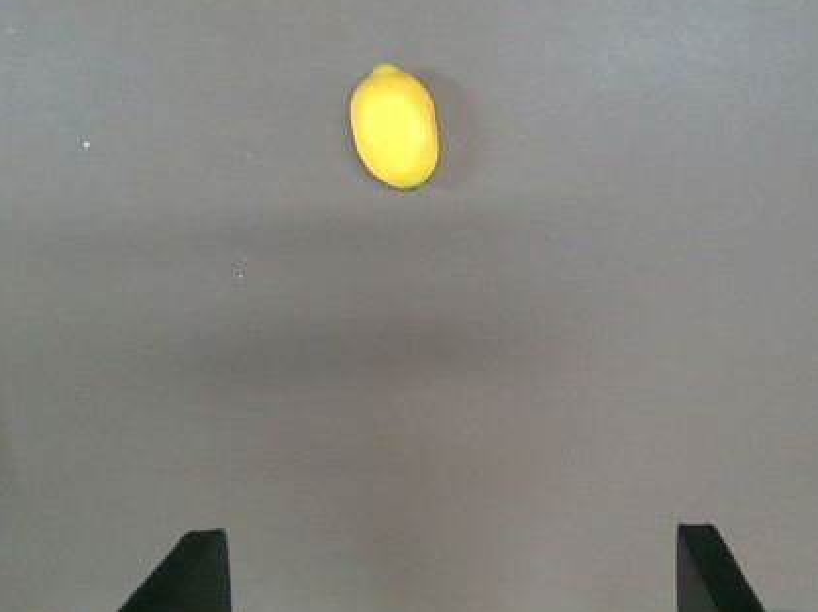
fingertip-to-lemon lateral offset	6.4 cm to the left
Camera frame vertical offset sign from the gripper axis for the lemon	up
forward reach from the fingertips to the lemon	38.5 cm
